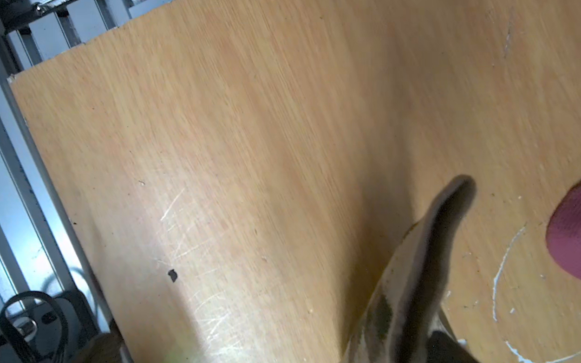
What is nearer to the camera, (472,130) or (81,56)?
(81,56)

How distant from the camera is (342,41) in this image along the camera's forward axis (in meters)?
0.21

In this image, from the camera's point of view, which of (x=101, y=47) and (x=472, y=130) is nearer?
(x=101, y=47)

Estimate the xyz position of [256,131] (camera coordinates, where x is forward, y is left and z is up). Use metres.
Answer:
(0.210, 0.024, 0.032)

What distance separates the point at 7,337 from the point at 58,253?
0.05m

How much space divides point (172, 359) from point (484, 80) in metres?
0.28

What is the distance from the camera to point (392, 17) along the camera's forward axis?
213 millimetres

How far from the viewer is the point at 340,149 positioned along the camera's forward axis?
8.55 inches

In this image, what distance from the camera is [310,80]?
0.21 meters

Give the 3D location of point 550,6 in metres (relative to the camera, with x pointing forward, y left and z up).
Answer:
(0.224, -0.174, 0.112)

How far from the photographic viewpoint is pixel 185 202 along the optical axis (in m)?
0.21

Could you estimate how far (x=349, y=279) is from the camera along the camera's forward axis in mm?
226

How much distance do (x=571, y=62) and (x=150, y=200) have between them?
0.30 meters

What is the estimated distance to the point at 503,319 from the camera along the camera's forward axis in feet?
0.79

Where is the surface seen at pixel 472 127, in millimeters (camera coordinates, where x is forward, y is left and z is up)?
(226, -123, 35)

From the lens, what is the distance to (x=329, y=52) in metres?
0.21

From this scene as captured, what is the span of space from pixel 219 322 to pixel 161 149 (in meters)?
0.12

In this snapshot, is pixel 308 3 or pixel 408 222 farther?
pixel 408 222

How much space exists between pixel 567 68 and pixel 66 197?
1.157 feet

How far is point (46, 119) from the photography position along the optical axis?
19.5 cm
